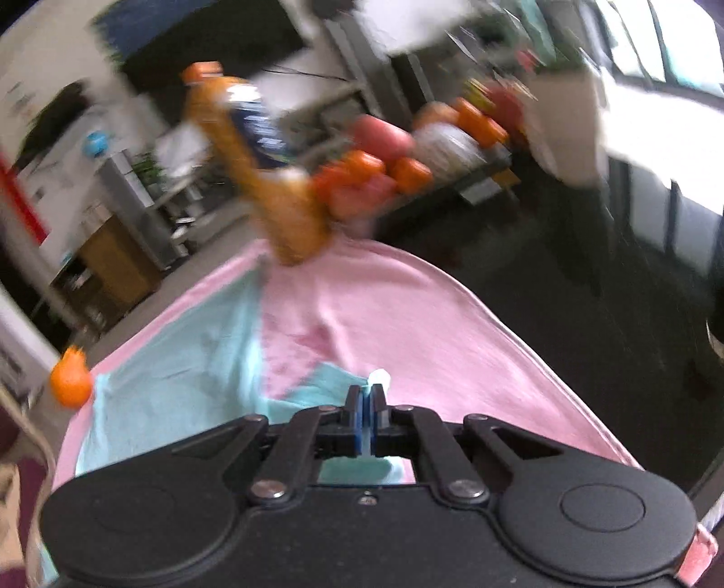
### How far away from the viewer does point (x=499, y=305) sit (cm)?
Looks like 25.0 centimetres.

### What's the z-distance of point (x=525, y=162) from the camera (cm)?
Around 38.0 centimetres.

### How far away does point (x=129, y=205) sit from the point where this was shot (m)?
Roughly 1.774 metres from the viewpoint.

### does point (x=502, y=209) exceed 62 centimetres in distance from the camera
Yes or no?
No.

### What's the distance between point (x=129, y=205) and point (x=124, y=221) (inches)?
Close to 5.0 inches.

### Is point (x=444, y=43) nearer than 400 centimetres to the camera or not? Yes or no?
Yes.

